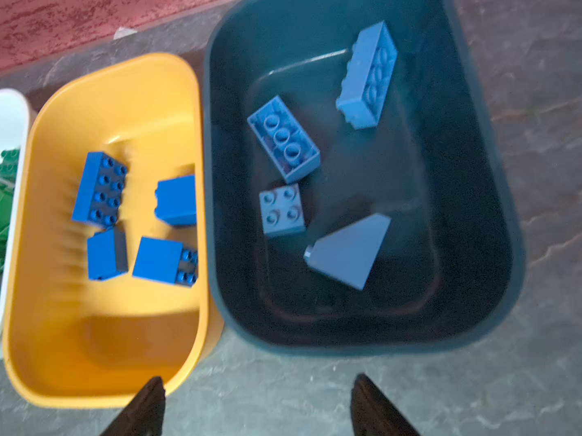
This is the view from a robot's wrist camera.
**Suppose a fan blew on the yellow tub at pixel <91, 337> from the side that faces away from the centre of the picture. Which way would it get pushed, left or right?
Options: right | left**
right

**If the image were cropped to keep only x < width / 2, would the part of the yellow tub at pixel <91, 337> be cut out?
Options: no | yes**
no

